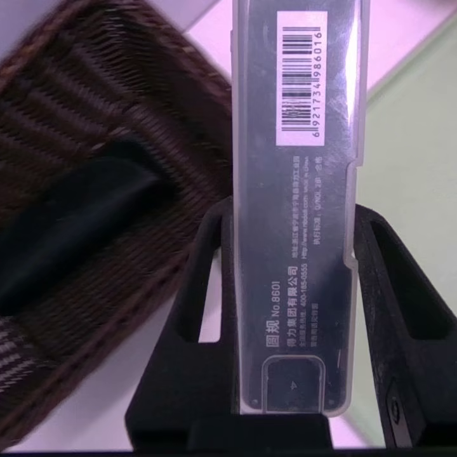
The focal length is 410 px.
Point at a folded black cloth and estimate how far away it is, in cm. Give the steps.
Position in the image: (66, 223)
Opposite edges: (42, 193), (91, 257)
Apparent size = √((91 - 42)² + (257 - 193)²) = 81 px
Actual size ≈ 6.4 cm
Depth = focal length · actual size / apparent size = 410 · 6.4 / 81 = 32.4 cm
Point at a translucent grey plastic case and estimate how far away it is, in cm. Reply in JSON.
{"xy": [296, 223], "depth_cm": 9.3}
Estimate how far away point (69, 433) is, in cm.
35.1
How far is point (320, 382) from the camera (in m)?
0.099
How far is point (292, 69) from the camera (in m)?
0.087
